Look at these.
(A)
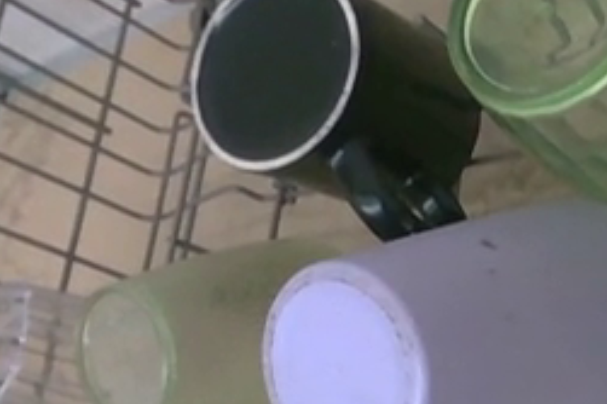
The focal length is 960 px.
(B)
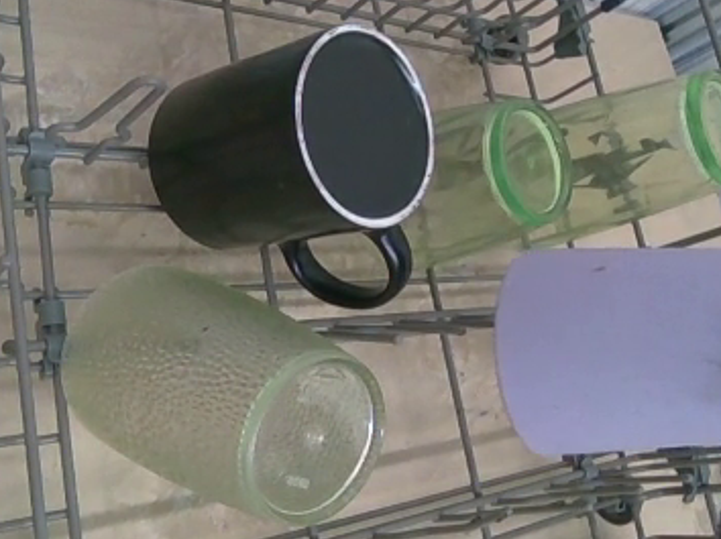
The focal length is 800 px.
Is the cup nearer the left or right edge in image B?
Left.
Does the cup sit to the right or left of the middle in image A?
Right.
